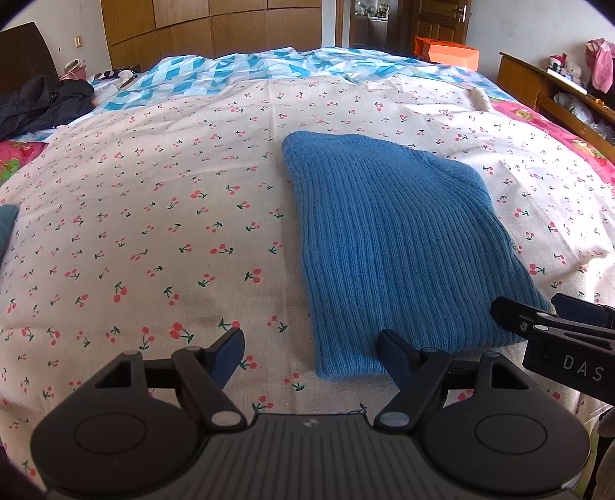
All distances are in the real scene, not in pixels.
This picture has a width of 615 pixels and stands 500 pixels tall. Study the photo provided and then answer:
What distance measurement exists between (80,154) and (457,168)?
58.8 centimetres

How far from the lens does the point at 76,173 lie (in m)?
0.322

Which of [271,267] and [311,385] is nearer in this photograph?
[311,385]

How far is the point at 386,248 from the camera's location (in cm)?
18.3

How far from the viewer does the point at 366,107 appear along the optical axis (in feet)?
1.346

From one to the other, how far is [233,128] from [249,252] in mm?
259

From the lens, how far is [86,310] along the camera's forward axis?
0.602 ft

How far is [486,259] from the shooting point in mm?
175

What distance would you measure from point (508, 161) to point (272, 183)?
1.027 ft

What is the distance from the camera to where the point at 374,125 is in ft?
1.258

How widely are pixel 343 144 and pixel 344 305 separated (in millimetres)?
177

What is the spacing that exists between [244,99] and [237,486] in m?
0.515

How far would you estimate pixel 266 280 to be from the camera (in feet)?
0.666

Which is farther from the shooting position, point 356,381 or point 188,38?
point 188,38

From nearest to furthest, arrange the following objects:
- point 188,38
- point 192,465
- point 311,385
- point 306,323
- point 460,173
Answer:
point 192,465 → point 311,385 → point 306,323 → point 460,173 → point 188,38

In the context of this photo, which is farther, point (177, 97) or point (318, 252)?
point (177, 97)

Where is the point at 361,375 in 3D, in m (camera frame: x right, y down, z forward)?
(0.031, 0.065, 0.162)

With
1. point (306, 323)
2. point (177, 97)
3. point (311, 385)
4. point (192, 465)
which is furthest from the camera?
point (177, 97)

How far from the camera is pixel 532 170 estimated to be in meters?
0.327

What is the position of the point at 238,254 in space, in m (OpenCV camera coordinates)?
(-0.056, -0.010, 0.221)

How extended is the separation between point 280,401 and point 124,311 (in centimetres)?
13.6

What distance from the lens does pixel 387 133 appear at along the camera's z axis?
0.369m

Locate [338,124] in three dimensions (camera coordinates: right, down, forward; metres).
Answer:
(0.042, -0.209, 0.383)
